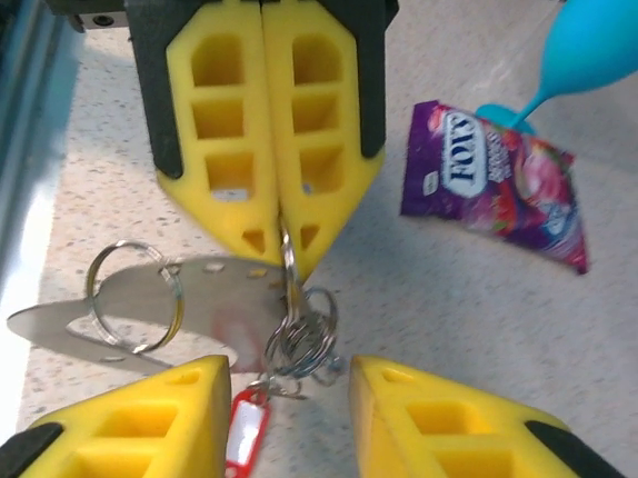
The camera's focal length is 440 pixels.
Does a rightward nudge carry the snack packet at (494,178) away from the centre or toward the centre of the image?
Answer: away from the centre
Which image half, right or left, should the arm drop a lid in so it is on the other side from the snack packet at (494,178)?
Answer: left
